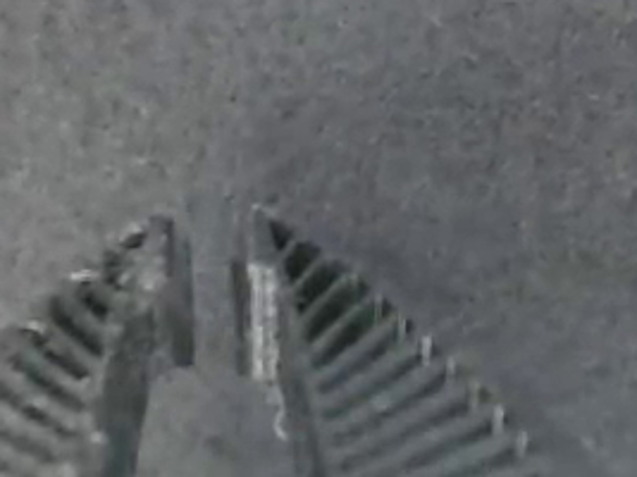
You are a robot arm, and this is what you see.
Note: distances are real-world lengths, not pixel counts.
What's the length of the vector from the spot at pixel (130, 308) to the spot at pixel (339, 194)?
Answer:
roughly 1.5 inches
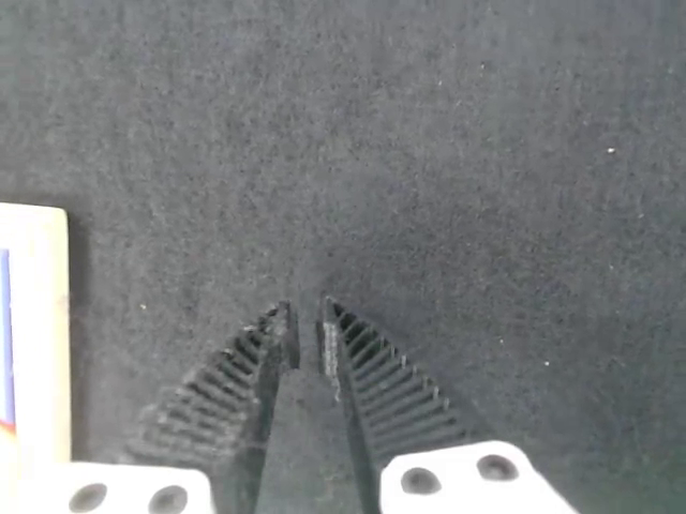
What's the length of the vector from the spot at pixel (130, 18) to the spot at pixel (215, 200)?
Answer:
roughly 2.0 inches
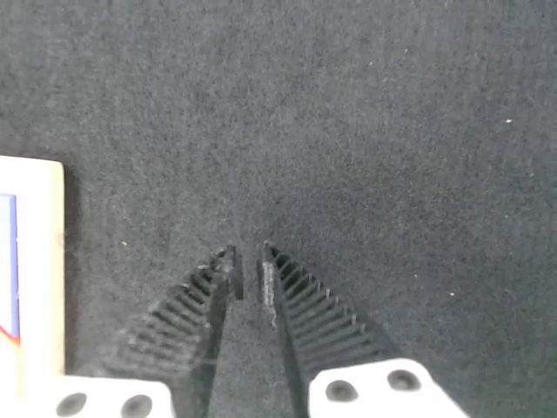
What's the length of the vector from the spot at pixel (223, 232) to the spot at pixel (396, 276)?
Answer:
roughly 2.5 inches
